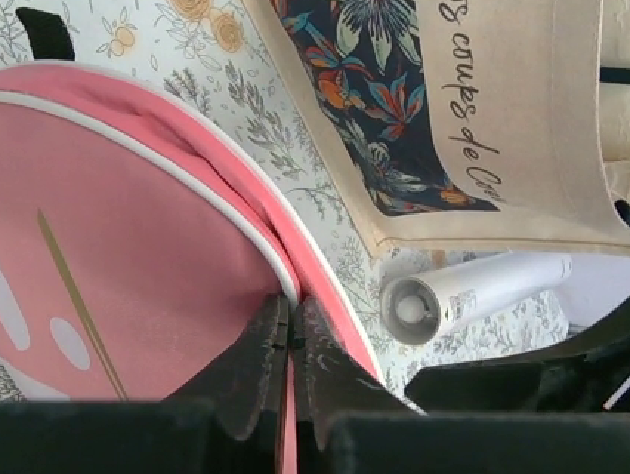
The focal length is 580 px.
Is point column 605, row 114 located more distant from the camera compared to point column 468, row 339? Reply YES or NO.

NO

Depth to point column 346, row 154, please. I need it in cm. Tell me briefly.

The z-distance from the camera to point column 346, row 154 is 50.2 centimetres.

Give me the direct distance from point column 468, row 339 to point column 346, row 154. I need it in cm. Tell me briefly.

Between point column 468, row 339 and point column 346, row 154, the distance is 33.7 centimetres.

